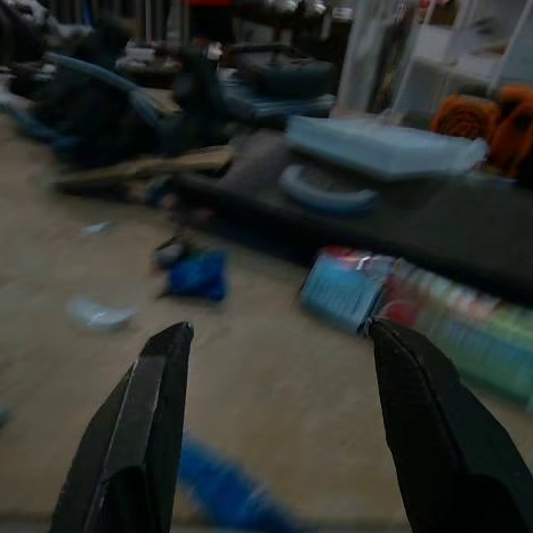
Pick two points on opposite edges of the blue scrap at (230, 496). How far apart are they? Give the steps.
Actual size ~ 2.5 cm
Edge pixels: (210, 521), (249, 475)
Size in pixels = sqrt((249 - 210)**2 + (521 - 475)**2) = 60 px
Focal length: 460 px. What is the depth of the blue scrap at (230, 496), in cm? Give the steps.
Distance from the camera = focal length * actual size / size in pixels = 460 * 2.5 / 60 = 19.2 cm
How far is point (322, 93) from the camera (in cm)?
59.4
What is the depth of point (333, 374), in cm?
26.5
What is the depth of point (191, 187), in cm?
40.7
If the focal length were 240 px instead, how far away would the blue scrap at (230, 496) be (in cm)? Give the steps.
Distance from the camera = focal length * actual size / size in pixels = 240 * 2.5 / 60 = 10.0 cm
